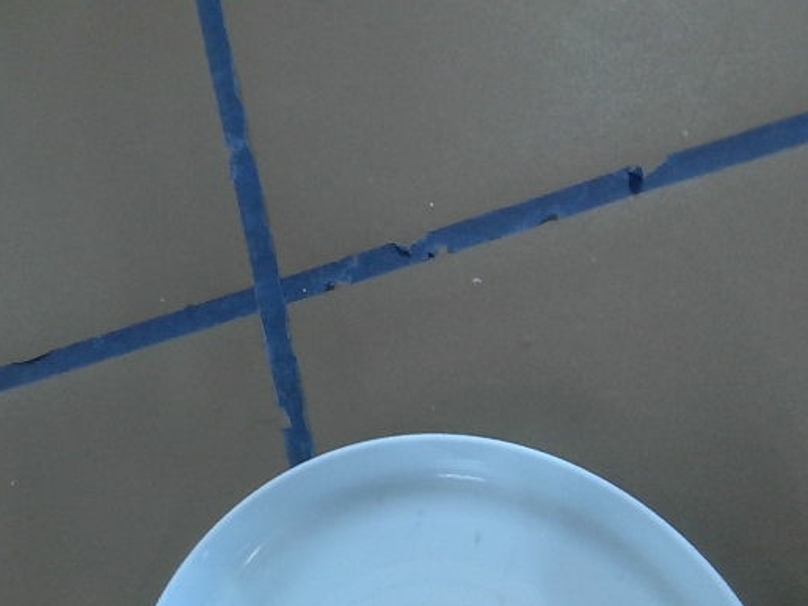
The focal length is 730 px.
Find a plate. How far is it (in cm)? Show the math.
Pixel: (494, 529)
Endpoints: (163, 594), (733, 594)
Size in the image = 733 - 163 = 570 px
Physical size ≈ 15.9 cm
Distance from the camera = focal length · physical size / size in the image = 730 · 15.9 / 570 = 20.4 cm
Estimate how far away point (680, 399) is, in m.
0.214
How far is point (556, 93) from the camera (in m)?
0.243
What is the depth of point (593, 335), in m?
0.223
